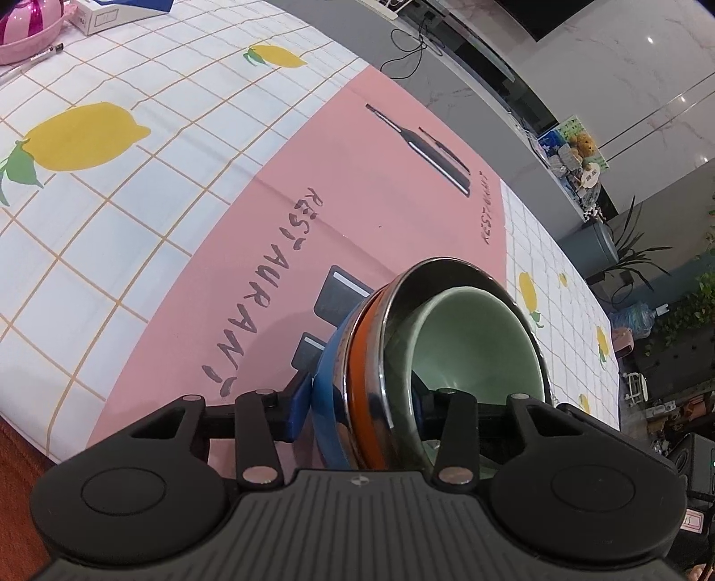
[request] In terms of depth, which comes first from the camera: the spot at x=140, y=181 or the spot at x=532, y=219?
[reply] The spot at x=140, y=181
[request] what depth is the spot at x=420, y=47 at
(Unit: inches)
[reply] 40.6 inches
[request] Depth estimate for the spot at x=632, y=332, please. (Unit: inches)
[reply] 68.0 inches
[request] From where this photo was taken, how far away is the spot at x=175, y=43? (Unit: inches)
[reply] 8.7 inches
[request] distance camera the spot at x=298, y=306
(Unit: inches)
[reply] 8.0 inches
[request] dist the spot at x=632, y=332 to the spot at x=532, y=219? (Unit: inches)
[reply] 79.9 inches
